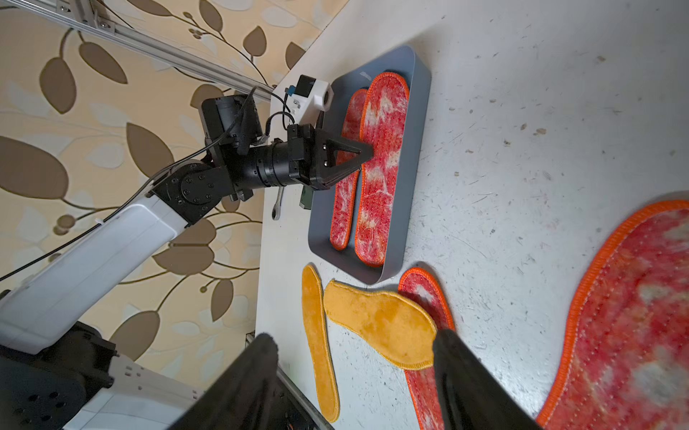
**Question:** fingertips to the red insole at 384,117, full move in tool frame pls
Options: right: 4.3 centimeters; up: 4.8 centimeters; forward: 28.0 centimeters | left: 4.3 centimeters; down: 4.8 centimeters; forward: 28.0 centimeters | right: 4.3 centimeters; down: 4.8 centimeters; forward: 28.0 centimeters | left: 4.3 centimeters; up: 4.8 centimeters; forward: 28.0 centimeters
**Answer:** right: 4.3 centimeters; up: 4.8 centimeters; forward: 28.0 centimeters

